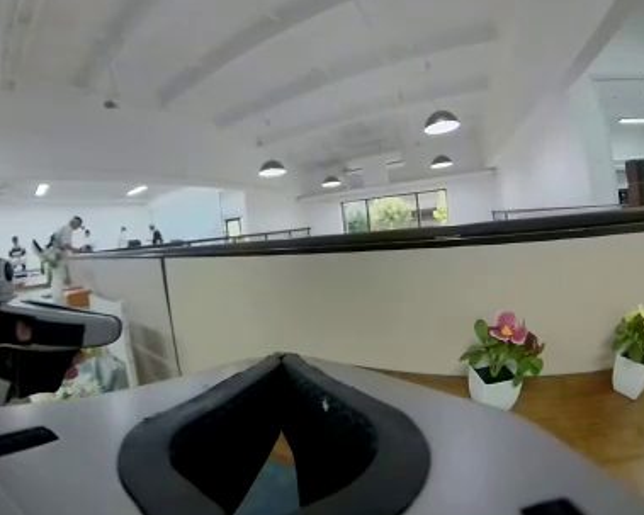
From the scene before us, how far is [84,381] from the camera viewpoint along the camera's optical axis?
594 millimetres

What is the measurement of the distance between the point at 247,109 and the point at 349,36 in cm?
213.8

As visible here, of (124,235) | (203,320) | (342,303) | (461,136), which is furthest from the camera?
(461,136)

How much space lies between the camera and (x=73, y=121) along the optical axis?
2.441 meters

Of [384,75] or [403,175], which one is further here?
[403,175]

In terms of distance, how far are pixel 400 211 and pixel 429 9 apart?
360.2cm

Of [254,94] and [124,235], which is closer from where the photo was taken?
[254,94]

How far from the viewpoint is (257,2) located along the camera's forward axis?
77.76 inches

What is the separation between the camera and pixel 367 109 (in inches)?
166.55

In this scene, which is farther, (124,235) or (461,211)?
(461,211)

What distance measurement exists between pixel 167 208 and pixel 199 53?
311.7cm

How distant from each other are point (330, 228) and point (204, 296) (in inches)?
192.92

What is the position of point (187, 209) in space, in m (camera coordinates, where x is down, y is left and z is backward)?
(-0.939, 2.709, -4.665)

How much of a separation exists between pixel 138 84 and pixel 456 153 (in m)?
5.936

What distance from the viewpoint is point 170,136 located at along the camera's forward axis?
12.171 ft

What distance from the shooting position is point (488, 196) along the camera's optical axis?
4.526 m

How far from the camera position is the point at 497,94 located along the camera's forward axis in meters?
3.356

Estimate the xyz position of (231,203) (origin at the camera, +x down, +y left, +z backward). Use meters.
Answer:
(-1.106, 1.833, -4.930)

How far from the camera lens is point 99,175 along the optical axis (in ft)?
9.885

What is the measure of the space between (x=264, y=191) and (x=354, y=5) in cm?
378.9

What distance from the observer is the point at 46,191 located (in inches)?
119.33

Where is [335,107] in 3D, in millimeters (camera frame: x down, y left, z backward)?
(-2693, -309, -4202)

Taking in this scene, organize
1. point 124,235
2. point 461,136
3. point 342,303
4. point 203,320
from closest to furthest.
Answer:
point 342,303, point 203,320, point 124,235, point 461,136
